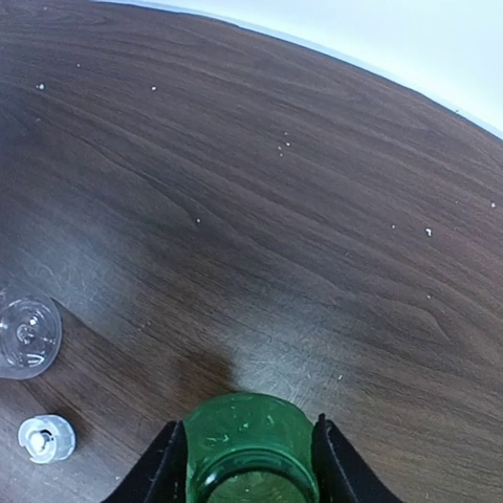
Q1. The green bottle — how much sideways and how much up or down to line up?
A1. Right 0 mm, down 9 mm.

Q2. find the forward offset of the green bottle from the fingertips along the gripper's pointing direction
A2. 6 mm.

